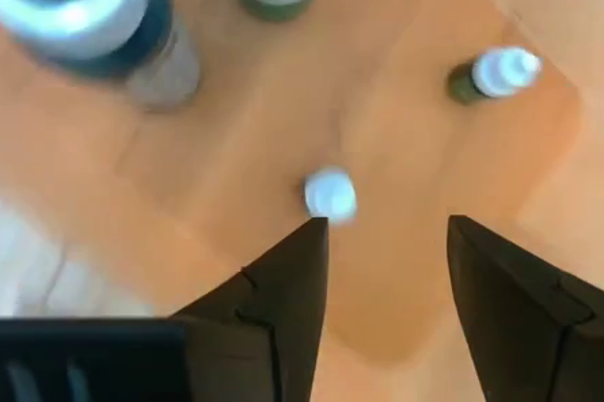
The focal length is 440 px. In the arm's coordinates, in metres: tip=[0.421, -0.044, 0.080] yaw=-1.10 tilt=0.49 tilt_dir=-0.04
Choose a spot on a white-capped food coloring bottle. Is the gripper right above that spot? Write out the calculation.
White-capped food coloring bottle: pixel (331, 197)
Spot straight below the gripper: (323, 219)
Gap right in the picture ≈ -0.003 m
Gap up in the picture ≈ 0.010 m
Picture right, in the arm's axes = (cos(yaw), sin(yaw)) = (cos(-1.10), sin(-1.10)) = (0.454, -0.891)
Picture up, in the arm's axes = (-sin(yaw), cos(yaw)) = (0.891, 0.454)
Move = gap right · picture right + gap up · picture up = -0.003 · (0.454, -0.891) + 0.010 · (0.891, 0.454) = (0.008, 0.007) m
Target = tip + move = (0.421, -0.044) + (0.008, 0.007) = (0.429, -0.037) m
Length of the move = √(0.008² + 0.007²) = 0.011 m
Lined up (within 0.02 m)? 0.011 < 0.02, so yes
